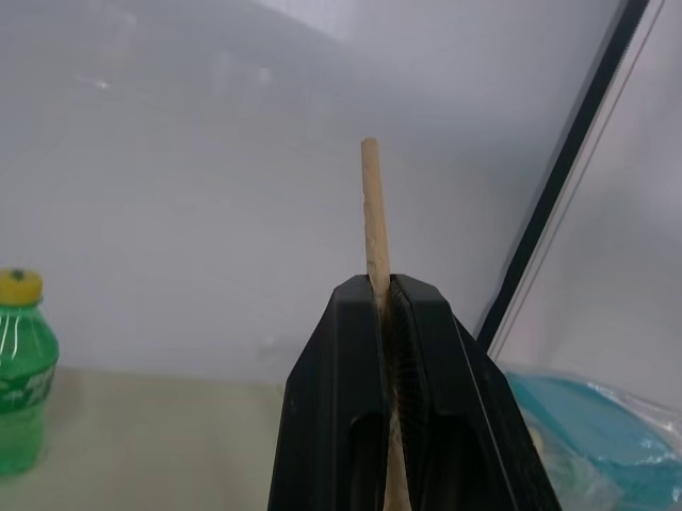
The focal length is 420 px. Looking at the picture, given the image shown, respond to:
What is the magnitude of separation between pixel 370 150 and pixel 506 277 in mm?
739

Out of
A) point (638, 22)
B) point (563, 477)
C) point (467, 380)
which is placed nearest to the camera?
point (467, 380)

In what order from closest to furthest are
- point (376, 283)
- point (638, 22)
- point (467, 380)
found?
point (467, 380), point (376, 283), point (638, 22)

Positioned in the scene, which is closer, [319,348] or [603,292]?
[319,348]

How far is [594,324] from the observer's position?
78.3 centimetres

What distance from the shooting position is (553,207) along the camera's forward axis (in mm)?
776

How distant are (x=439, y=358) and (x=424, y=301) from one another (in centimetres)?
1.3

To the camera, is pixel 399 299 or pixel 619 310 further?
pixel 619 310

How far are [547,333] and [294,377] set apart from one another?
81.5 cm

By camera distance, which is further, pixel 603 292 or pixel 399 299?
pixel 603 292

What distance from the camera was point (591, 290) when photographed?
769mm

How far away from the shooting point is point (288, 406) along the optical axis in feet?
0.20

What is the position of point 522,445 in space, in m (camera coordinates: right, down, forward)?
(0.025, 0.026, 0.058)

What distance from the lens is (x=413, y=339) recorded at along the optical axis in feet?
0.23

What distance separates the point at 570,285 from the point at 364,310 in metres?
0.80

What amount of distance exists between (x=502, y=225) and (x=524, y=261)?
0.277 ft

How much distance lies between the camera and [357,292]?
0.08 metres

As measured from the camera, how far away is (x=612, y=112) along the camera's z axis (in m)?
0.71

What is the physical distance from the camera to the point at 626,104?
0.70 meters

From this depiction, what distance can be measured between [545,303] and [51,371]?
0.74 meters

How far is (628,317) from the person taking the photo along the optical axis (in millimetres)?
796

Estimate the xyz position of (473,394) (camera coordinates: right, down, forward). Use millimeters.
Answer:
(19, 20, 61)

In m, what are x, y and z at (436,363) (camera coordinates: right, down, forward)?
(0.014, 0.016, 0.064)
